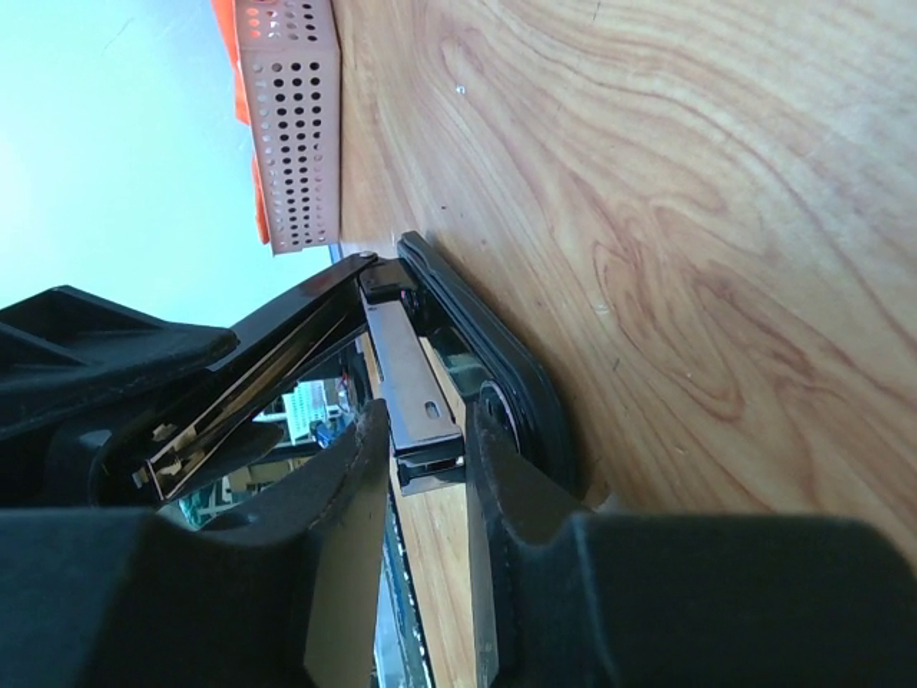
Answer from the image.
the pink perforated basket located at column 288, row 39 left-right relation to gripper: Left.
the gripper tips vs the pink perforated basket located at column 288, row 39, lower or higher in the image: Lower.
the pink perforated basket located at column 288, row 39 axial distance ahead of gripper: 416 mm.
